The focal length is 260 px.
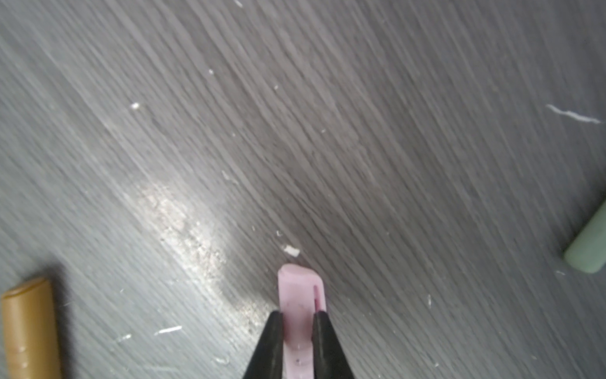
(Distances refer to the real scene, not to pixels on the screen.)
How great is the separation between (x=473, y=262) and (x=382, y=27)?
93 millimetres

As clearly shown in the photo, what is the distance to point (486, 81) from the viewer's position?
0.093 metres

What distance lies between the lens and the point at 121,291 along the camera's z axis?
10.1 cm

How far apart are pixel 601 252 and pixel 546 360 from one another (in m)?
0.054

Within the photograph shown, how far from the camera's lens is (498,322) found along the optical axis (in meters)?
0.117

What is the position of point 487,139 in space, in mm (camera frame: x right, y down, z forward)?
(69, -18, 98)

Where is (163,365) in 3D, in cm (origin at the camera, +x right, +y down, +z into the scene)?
(-5.7, 6.7, 11.0)

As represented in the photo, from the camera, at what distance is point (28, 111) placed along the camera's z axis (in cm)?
8.4

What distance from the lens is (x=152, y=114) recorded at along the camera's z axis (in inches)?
3.43

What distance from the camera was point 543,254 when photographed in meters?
0.111

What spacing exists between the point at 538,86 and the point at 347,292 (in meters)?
0.102

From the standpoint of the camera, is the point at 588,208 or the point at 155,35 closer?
the point at 155,35

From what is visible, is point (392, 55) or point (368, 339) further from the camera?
point (368, 339)

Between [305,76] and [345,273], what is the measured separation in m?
0.072

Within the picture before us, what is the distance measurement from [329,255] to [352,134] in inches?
1.75

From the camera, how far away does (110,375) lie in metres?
0.110

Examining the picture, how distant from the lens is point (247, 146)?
9.2 cm

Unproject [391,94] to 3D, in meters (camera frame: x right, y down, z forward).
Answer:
(0.031, -0.032, 0.091)

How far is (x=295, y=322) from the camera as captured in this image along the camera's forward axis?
0.102 metres

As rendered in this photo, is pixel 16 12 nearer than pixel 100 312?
Yes

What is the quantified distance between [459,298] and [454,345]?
2.2 centimetres
